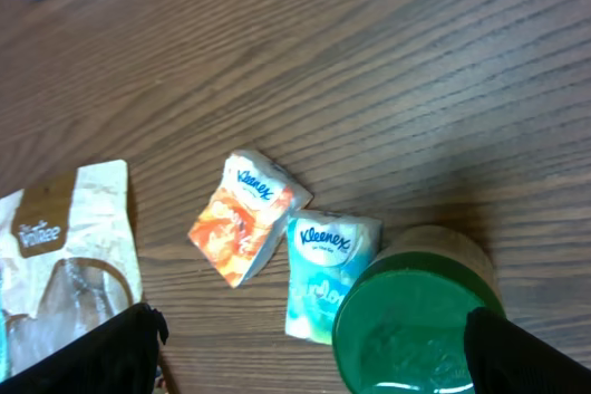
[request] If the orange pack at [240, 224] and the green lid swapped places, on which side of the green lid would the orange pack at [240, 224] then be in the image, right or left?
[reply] Right.
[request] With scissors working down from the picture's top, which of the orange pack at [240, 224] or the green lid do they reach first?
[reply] The orange pack.
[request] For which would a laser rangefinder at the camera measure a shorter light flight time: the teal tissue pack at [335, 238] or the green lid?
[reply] The green lid.
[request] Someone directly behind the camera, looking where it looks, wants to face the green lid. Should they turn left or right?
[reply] Right.
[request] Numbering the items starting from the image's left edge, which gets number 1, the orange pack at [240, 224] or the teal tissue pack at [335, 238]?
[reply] The orange pack.
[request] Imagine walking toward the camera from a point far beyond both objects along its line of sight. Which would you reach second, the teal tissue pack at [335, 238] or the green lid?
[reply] The green lid.
